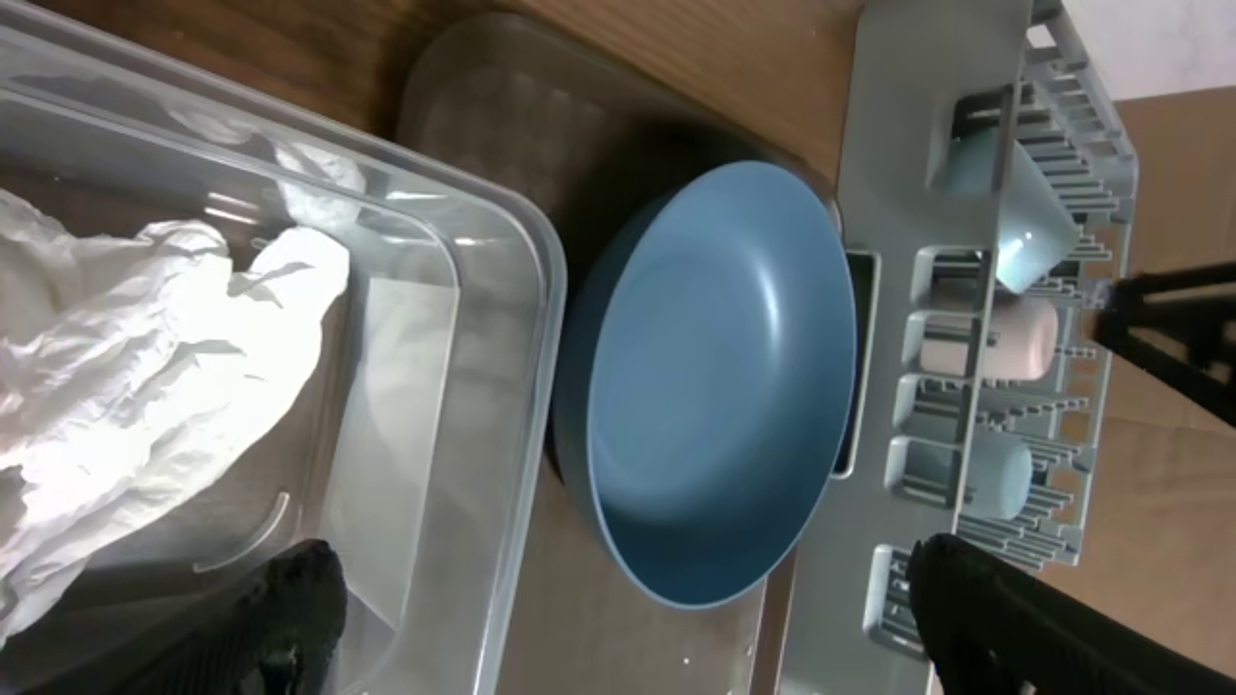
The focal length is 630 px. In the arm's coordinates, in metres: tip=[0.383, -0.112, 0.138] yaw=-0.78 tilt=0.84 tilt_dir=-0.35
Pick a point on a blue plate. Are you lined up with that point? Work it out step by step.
Blue plate: at (715, 377)
Going straight down, the gripper lands at: (294, 409)
Error right in the image: about 0.212 m
Error up in the image: about -0.017 m, ignoring height (the point only appears above the landing spot because of the viewpoint)
Image right, in the arm's axes = (cos(yaw), sin(yaw)) = (cos(-0.78), sin(-0.78)) = (0.711, -0.703)
Image up, in the arm's axes = (-sin(yaw), cos(yaw)) = (0.703, 0.711)
Move = error right * image right + error up * image up = 0.212 * (0.711, -0.703) + (-0.017) * (0.703, 0.711) = (0.139, -0.161) m
Goal = tip + move = (0.383, -0.112) + (0.139, -0.161) = (0.522, -0.273) m
Distance to move = sqrt(0.139^2 + (-0.161)^2) = 0.213 m
Lined up (within 0.02 m)? 0.213 >= 0.02, so no
